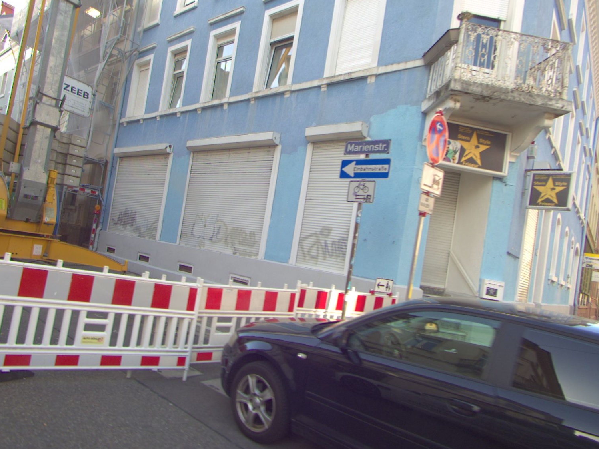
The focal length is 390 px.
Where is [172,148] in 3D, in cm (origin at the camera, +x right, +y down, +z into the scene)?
(-390, -224, 1195)

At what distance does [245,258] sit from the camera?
30.7ft

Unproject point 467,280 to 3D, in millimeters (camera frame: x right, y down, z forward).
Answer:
(3200, 1031, 7759)

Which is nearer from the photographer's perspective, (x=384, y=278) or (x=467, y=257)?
(x=384, y=278)

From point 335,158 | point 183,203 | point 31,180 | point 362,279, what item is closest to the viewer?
point 362,279

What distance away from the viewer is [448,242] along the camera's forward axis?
8448 mm

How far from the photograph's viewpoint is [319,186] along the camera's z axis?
331 inches

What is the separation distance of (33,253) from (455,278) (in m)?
9.87

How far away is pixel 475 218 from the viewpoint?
786 cm

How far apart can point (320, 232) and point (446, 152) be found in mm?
3502

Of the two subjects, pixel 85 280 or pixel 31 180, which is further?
pixel 85 280

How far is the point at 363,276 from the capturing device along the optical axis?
7503mm

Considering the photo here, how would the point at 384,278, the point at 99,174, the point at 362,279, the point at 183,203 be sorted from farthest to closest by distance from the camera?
1. the point at 99,174
2. the point at 183,203
3. the point at 362,279
4. the point at 384,278

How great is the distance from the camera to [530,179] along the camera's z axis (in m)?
8.38

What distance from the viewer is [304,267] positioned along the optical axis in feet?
27.2

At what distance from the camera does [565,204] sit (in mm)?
7497

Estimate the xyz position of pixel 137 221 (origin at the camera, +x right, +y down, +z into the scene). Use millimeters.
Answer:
(-5287, -84, 12586)

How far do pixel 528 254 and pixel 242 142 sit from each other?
691 cm

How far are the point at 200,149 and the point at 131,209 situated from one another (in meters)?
3.78

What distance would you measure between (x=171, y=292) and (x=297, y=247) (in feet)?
11.7

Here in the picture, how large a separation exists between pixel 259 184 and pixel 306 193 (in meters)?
1.45

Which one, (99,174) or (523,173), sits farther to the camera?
(99,174)

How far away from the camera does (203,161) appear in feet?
35.7
